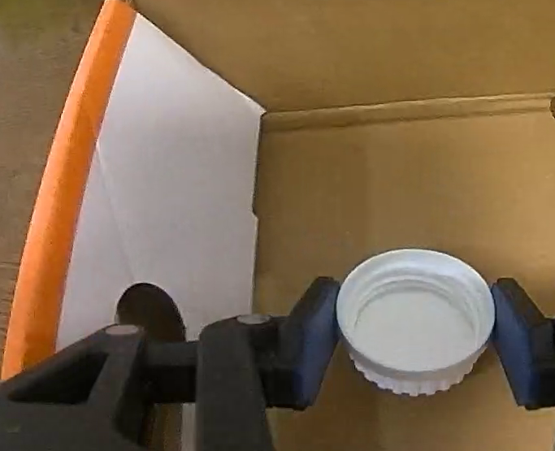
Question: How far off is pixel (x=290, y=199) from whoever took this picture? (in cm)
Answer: 21.4 cm

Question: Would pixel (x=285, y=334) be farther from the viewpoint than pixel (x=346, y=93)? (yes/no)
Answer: no

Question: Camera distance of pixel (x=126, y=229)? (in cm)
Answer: 15.2 cm

